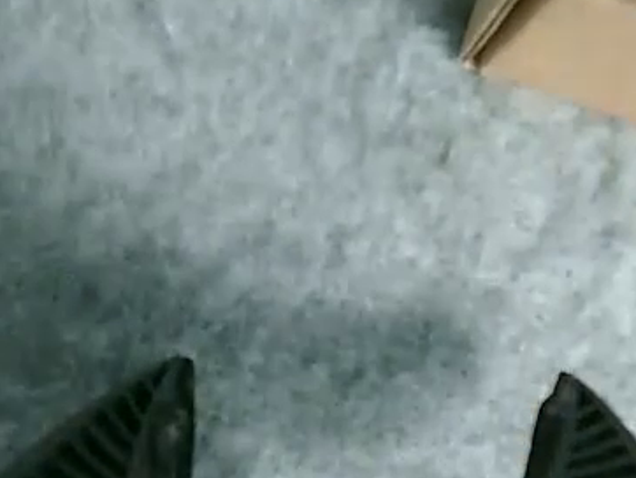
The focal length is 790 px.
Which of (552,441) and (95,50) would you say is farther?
(95,50)

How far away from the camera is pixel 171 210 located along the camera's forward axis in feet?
0.441

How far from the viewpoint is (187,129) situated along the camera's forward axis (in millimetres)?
136

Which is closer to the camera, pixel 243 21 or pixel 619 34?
pixel 619 34

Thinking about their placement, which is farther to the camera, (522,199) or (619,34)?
(522,199)

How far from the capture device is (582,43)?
4.79 inches

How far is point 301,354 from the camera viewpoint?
134mm

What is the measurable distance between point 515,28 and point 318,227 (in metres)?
0.044

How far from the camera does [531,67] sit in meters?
0.135

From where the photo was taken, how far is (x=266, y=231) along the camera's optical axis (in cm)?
13.6

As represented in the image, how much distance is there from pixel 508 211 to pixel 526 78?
2.3 cm

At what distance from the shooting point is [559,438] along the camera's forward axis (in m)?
0.111

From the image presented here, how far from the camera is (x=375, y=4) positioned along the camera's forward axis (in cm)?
14.3

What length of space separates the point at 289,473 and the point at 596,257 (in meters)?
0.065

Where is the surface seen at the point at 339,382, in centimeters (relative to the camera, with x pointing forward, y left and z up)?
(13.4, -0.4, -2.4)

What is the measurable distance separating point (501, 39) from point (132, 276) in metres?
0.072

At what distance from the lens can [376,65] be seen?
0.142 metres

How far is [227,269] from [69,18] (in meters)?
0.053

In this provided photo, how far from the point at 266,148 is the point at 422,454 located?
58 millimetres

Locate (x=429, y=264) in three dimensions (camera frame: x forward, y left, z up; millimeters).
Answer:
(139, -19, -4)

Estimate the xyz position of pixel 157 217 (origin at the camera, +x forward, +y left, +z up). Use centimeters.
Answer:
(13.4, 2.8, 0.4)
